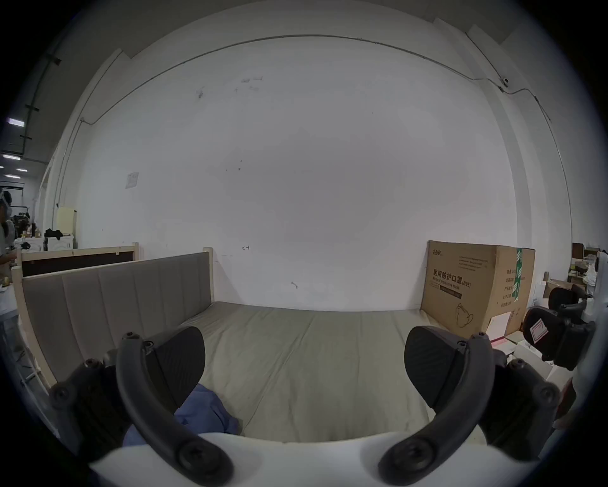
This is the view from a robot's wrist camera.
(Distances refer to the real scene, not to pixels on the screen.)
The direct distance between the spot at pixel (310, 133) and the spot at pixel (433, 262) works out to 1224 mm.
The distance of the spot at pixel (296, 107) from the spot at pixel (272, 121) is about 222 mm.
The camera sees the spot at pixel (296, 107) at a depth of 1104 mm.
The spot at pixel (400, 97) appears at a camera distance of 1040 mm.
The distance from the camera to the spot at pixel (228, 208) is 1150 mm.
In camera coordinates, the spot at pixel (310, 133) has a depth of 1106 mm.
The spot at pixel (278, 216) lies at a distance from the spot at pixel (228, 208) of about 366 mm.
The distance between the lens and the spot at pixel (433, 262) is 1017 mm.
